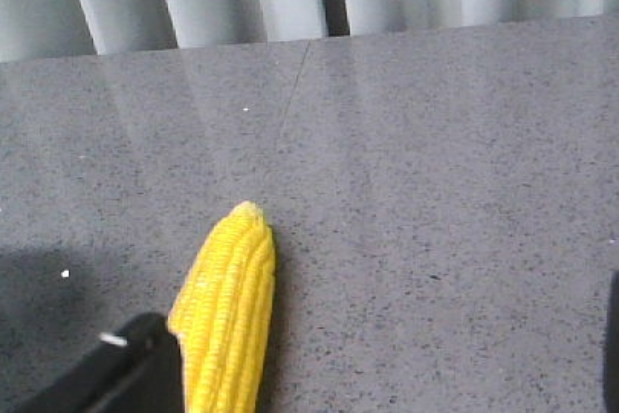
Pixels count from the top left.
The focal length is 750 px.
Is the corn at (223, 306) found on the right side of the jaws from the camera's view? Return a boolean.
false
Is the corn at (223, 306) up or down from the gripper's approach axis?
down
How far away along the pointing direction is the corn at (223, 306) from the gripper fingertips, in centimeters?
21.8 centimeters
